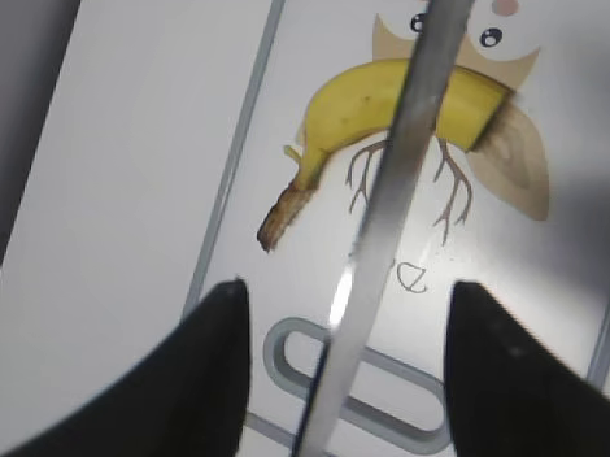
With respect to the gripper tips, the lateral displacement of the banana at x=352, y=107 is 6 millimeters to the right.
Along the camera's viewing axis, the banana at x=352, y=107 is 331 millimeters out.
